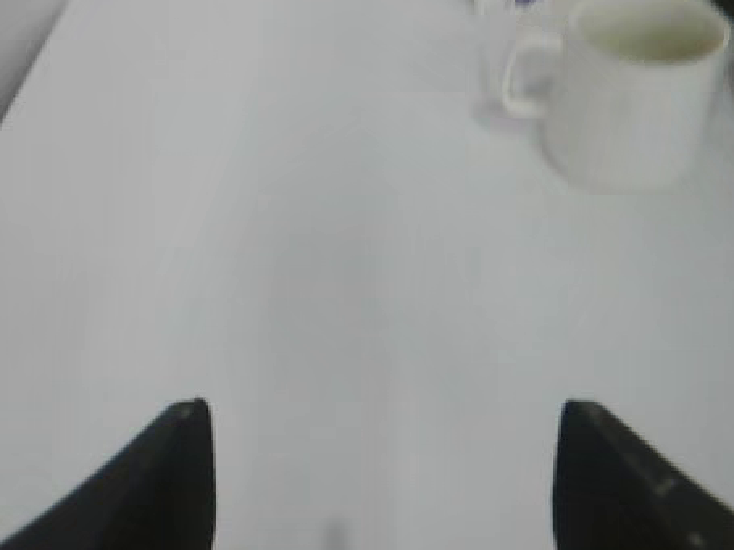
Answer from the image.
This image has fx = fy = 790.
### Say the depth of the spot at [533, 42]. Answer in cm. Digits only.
44.9

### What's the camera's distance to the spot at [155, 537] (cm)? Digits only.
9.4

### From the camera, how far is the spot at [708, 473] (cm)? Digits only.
33.4

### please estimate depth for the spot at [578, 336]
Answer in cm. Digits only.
38.4

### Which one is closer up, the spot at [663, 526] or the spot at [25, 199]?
spot at [663, 526]

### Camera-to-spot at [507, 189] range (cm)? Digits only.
45.6

